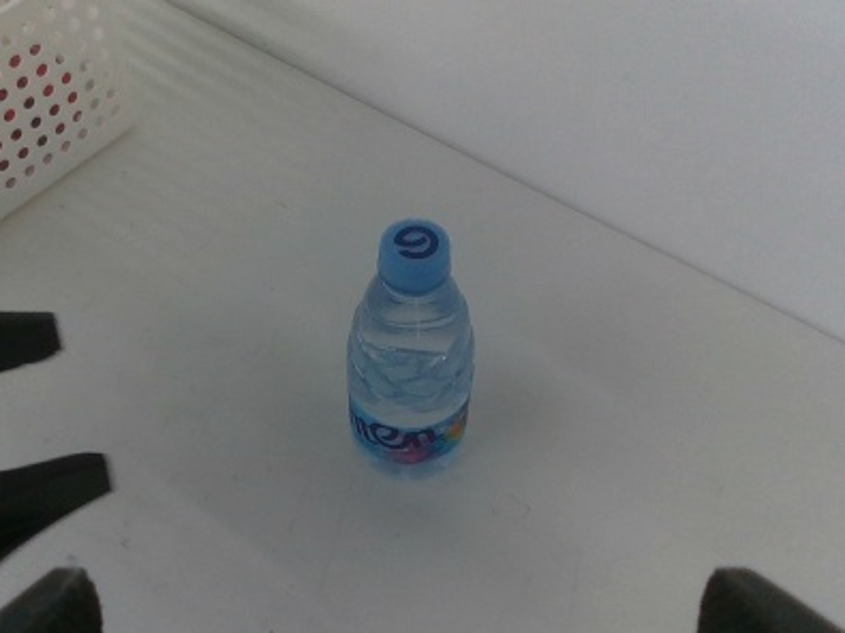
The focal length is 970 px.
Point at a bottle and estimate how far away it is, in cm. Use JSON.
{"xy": [411, 345], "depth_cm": 45.3}
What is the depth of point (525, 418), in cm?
58.2
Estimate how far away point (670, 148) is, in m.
0.586
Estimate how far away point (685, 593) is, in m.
0.518
